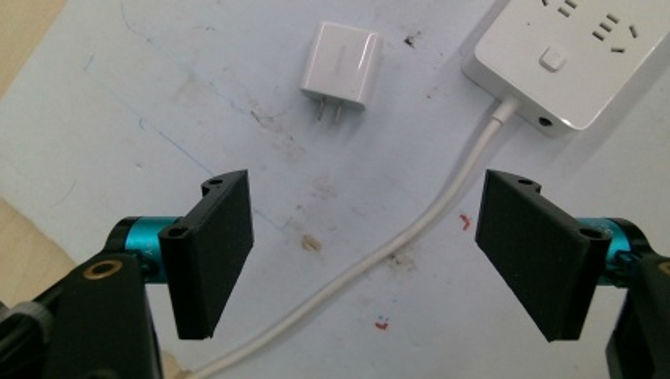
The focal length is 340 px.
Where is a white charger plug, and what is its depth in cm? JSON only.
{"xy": [342, 65], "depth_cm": 22.6}
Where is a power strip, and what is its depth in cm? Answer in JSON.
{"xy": [585, 54], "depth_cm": 20.8}
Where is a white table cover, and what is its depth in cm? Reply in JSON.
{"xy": [141, 95], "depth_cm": 27.1}
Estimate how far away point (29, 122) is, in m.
0.28
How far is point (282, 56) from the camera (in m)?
0.26
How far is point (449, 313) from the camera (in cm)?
24.0
